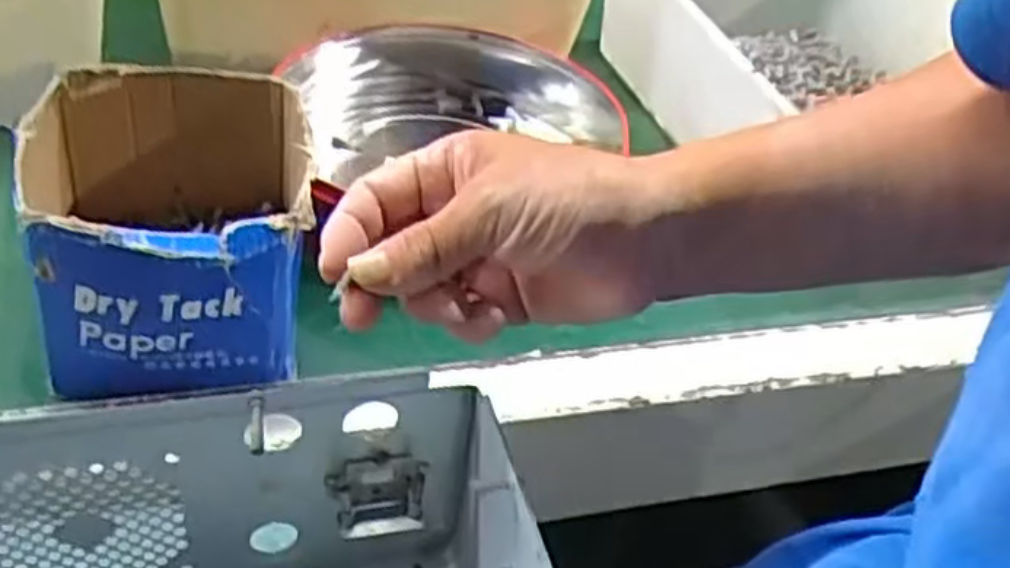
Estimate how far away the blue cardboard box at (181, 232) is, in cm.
54.1
